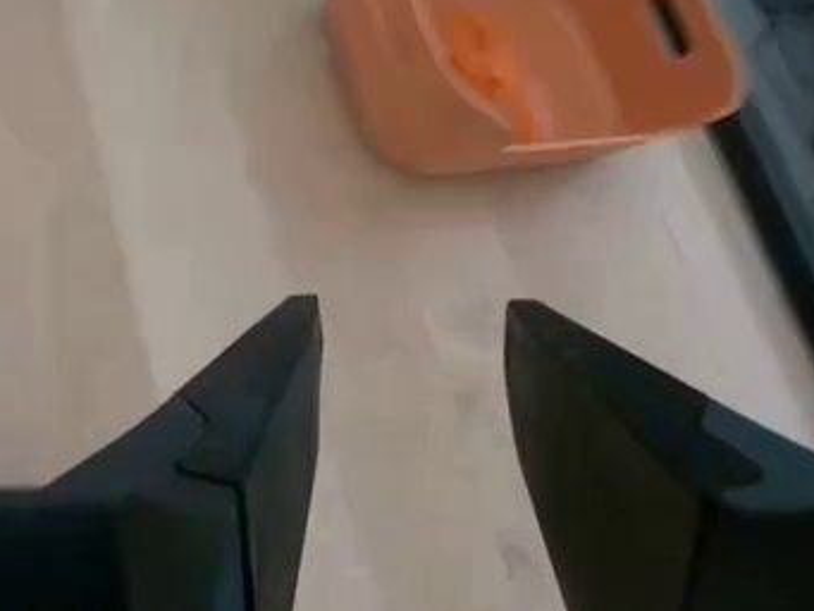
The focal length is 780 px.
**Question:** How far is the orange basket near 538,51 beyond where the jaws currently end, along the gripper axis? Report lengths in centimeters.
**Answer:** 24.3 centimeters.

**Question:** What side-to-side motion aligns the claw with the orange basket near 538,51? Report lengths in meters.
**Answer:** 0.075 meters right.

